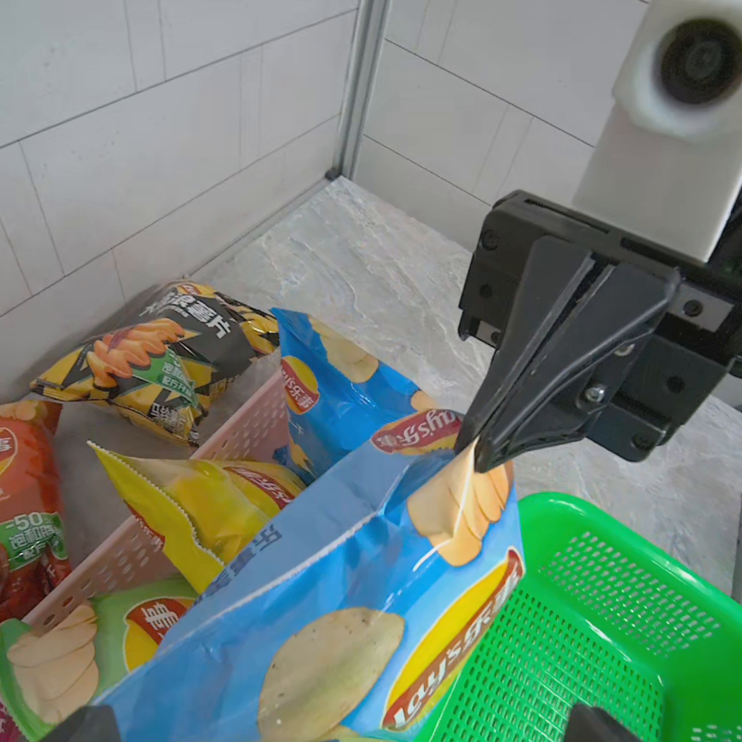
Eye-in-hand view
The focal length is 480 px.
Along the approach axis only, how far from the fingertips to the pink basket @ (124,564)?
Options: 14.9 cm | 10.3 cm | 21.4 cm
21.4 cm
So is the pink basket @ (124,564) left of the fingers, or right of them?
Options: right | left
left
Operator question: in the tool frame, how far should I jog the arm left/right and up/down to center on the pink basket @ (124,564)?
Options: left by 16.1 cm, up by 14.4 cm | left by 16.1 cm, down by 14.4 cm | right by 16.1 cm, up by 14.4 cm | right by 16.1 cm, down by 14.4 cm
left by 16.1 cm, down by 14.4 cm
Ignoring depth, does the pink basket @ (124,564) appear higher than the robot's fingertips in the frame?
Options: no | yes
yes
